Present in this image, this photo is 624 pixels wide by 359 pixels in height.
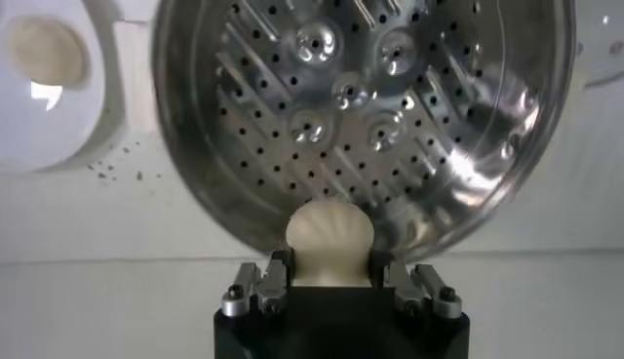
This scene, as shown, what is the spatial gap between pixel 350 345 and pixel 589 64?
46.3 centimetres

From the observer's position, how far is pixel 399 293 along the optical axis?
0.513 feet

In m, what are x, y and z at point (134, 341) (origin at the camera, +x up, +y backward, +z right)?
(-0.201, -0.395, -0.227)

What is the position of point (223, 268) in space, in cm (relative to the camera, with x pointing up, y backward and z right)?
(-13.7, -49.9, -14.4)

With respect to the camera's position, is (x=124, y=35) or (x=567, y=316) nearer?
(x=124, y=35)

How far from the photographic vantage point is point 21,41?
0.36 m

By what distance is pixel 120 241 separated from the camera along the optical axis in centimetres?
47.3

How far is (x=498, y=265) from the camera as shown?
51.3 cm

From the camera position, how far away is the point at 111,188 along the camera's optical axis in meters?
0.44

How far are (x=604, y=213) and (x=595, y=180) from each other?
2.46 inches

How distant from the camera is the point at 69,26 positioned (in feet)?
1.15

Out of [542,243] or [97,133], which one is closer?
[97,133]

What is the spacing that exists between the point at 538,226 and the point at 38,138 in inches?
27.90

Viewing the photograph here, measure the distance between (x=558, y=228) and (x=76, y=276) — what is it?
29.46 inches

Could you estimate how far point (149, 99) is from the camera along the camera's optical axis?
0.39 m

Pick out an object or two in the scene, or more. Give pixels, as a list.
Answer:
- bun (329, 239)
- perforated floor (361, 107)

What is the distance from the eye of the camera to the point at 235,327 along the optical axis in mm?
134

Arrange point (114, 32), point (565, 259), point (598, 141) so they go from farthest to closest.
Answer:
point (565, 259) > point (598, 141) > point (114, 32)
